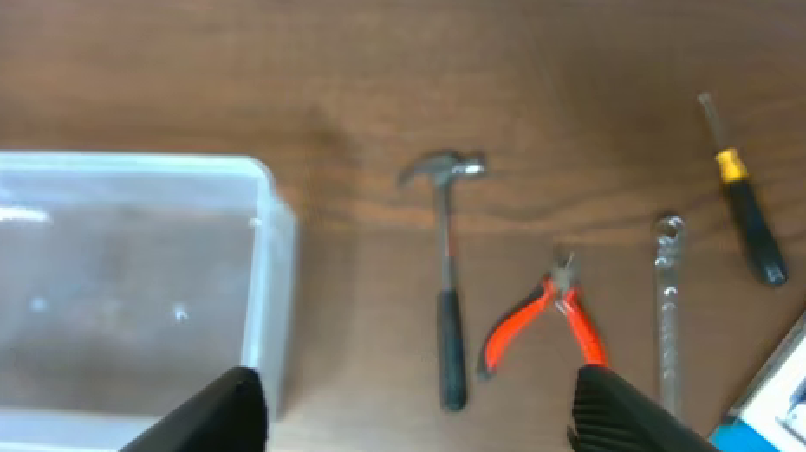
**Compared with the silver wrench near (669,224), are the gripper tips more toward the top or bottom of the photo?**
bottom

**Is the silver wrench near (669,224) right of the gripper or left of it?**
right

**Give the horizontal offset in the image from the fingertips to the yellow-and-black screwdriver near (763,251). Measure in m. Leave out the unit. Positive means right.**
0.240

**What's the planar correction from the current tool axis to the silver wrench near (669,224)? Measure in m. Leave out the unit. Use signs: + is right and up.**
0.187, -0.110

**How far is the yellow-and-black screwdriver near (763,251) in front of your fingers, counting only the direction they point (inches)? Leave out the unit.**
10.4

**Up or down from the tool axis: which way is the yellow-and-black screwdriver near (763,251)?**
down

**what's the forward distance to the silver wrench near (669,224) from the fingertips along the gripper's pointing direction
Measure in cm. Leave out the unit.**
29.4

